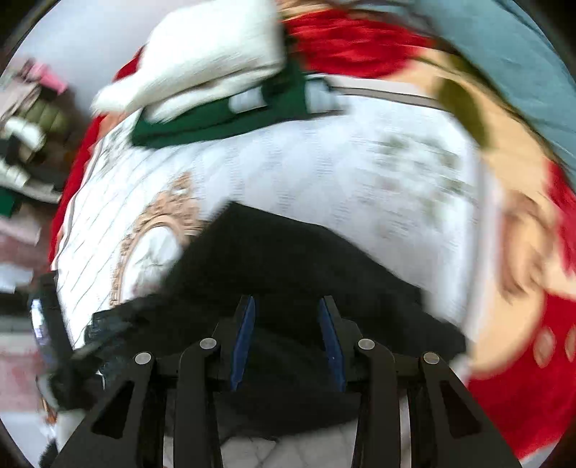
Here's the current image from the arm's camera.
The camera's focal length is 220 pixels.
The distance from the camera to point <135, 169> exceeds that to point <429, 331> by 165mm.
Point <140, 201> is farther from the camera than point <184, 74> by 98mm.
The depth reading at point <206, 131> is 267mm.
